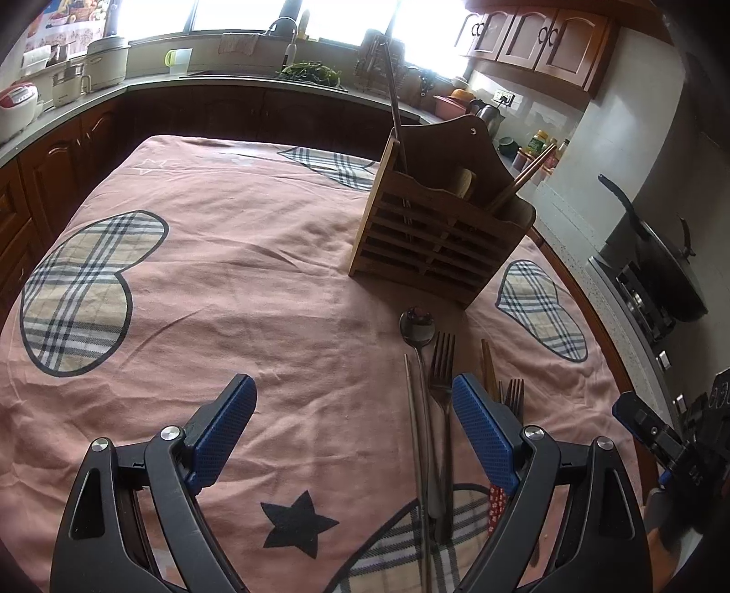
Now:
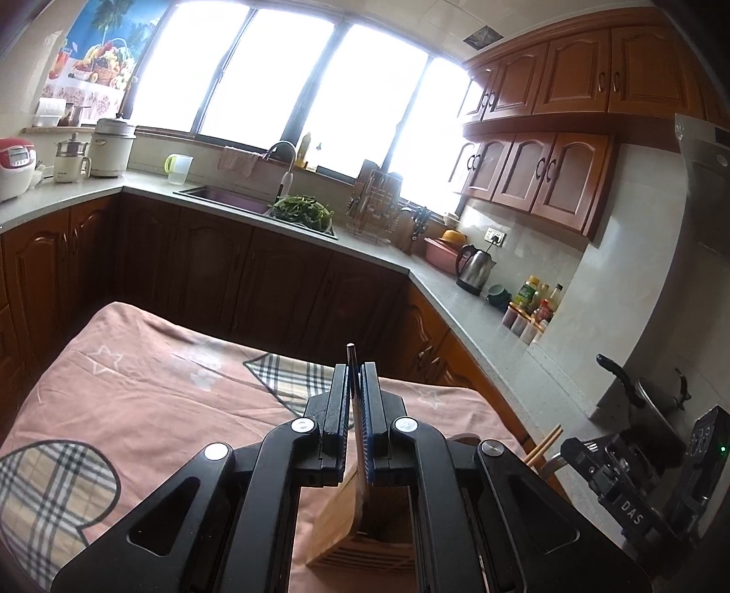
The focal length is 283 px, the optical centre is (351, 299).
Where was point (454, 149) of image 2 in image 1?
[458, 18]
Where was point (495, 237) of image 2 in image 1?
[504, 98]
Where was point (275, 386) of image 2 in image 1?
[308, 163]
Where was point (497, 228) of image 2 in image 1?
[505, 90]
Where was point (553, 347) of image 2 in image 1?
[561, 187]
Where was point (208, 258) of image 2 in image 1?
[223, 125]
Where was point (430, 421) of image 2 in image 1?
hidden
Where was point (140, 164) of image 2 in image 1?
[139, 71]
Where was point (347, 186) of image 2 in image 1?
[352, 51]
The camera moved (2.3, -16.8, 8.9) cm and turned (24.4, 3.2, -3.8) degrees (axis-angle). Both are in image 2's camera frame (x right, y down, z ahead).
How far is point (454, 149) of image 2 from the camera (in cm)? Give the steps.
In image 1: (458, 18)
Lens distortion: too large to triangulate
Estimated depth ≈ 162.1 cm
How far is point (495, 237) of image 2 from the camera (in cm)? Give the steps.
In image 1: (504, 98)
Lens distortion: too large to triangulate
Estimated depth ≈ 152.2 cm
